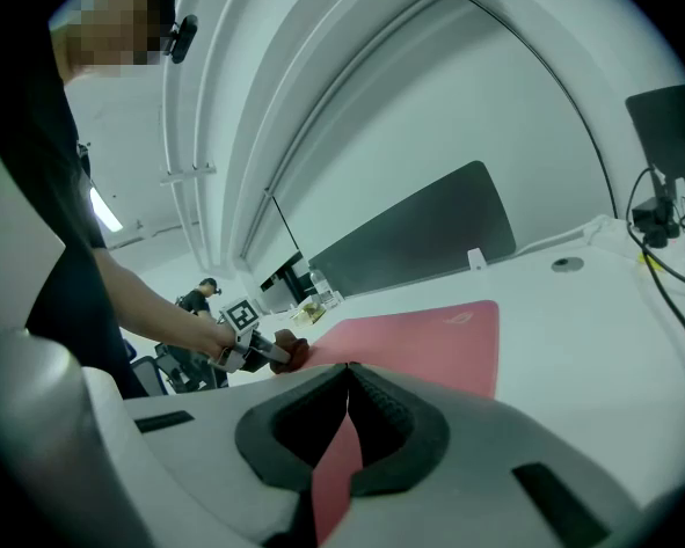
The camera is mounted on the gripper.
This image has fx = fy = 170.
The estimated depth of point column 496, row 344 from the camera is 170 millimetres.
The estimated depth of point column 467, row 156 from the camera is 468 millimetres.
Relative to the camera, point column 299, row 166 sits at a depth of 1047 millimetres.
